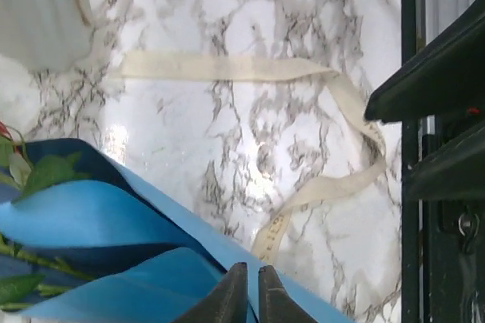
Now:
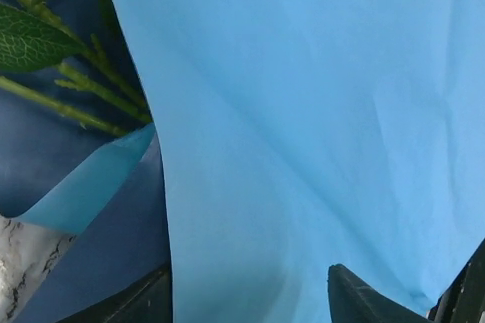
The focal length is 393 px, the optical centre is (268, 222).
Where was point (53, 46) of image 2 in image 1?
[29, 280]
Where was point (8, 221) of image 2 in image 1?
out of view
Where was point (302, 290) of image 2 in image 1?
out of view
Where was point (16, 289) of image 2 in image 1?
out of view
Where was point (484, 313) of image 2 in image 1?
out of view
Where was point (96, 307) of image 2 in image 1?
on the gripper
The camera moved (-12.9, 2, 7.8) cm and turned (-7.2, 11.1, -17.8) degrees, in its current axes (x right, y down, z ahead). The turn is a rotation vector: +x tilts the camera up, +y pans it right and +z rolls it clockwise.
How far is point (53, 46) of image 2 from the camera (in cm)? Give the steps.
Match in image 1: (29, 280)
Lens distortion: small
Without the rotation = (29, 280) rotated by (7.2, -11.1, 17.8) degrees = (-90, 135)
Shift in x = -90 − 53 = -143 px
Pixels from centre = -90 − 268 = -358 px
Depth = (focal length × move right − pixels from centre × move ahead) / shift = (393 × (-12.9) − (-358) × 7.8) / (-143) = (-5069.7 − (-2792.4)) / (-143) = -2277.3 / (-143) = 15.9 cm
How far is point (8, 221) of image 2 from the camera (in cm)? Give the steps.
Match in image 1: out of view, so can't triangulate
Depth by eye ≈ 19.1 cm
